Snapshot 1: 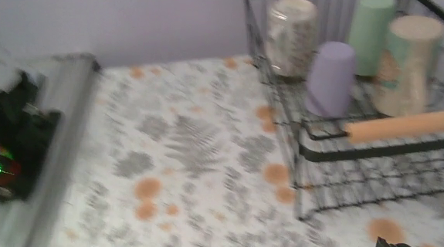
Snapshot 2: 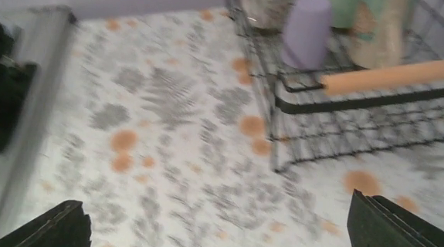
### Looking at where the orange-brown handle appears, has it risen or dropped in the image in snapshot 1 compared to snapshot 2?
Dropped.

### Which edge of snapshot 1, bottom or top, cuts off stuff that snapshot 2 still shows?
Bottom.

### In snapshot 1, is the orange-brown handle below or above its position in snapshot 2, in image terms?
Below.

